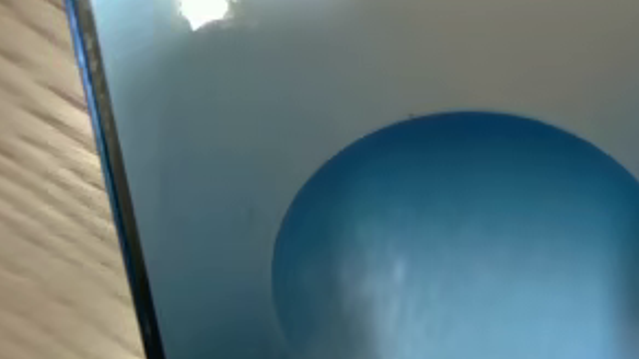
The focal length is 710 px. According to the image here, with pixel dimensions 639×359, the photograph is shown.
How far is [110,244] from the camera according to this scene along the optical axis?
9.4cm

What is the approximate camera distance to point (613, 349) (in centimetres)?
7.6

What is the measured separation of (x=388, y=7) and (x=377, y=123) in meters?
0.01

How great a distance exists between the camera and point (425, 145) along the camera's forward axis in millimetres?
72

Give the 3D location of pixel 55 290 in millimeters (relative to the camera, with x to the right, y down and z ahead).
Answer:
(-32, 14, 98)

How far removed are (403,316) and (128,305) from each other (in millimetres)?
38

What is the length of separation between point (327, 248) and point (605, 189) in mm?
30

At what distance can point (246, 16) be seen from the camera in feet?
0.23

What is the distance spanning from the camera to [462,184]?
0.07 metres

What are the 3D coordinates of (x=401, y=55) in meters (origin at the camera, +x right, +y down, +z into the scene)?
(0.008, -0.012, 0.069)

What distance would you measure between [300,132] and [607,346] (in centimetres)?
4.2

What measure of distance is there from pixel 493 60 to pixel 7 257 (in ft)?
0.21

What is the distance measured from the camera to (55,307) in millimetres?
100

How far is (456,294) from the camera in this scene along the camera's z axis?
7.8 cm

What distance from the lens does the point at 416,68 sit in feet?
0.23

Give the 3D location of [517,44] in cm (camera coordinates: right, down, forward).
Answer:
(1.9, -1.3, 6.6)

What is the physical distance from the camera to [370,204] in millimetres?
76
